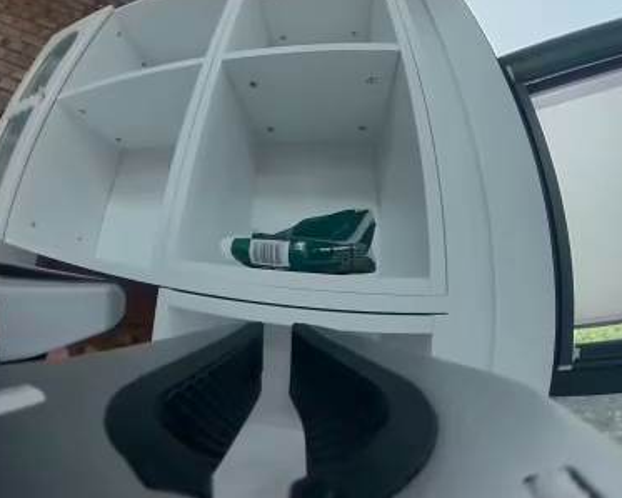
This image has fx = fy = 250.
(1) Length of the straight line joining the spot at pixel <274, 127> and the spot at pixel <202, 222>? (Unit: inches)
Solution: 10.6 in
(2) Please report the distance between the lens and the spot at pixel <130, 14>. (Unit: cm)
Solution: 37.5 cm
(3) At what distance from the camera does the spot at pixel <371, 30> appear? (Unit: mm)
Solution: 441 mm
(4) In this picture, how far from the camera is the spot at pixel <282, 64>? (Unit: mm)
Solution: 293 mm
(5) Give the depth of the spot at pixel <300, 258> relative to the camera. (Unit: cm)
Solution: 24.8 cm
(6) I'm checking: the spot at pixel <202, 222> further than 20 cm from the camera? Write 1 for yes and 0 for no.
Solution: 1
